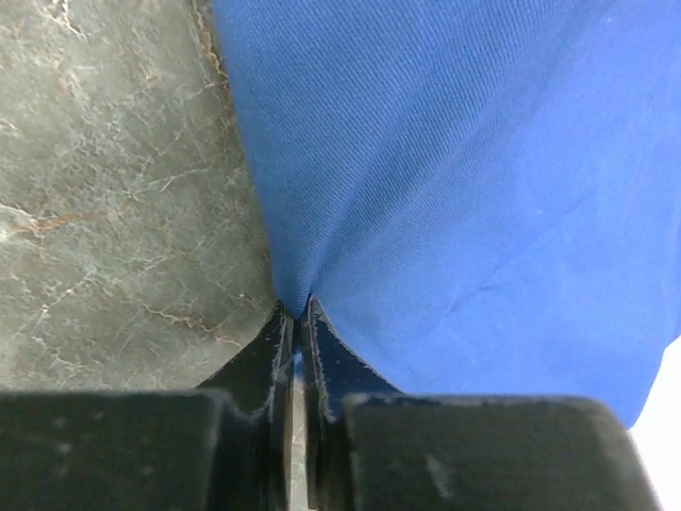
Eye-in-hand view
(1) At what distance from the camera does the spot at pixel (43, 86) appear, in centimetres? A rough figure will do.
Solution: 9 cm.
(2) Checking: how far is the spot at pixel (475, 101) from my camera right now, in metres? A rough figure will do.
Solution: 0.15 m.
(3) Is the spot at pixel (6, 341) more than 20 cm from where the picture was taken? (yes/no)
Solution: No.
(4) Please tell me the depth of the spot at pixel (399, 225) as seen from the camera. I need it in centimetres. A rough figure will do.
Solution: 16 cm.
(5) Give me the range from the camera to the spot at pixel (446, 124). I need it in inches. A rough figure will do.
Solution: 6 in.
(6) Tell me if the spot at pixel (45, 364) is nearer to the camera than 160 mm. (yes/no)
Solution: Yes.
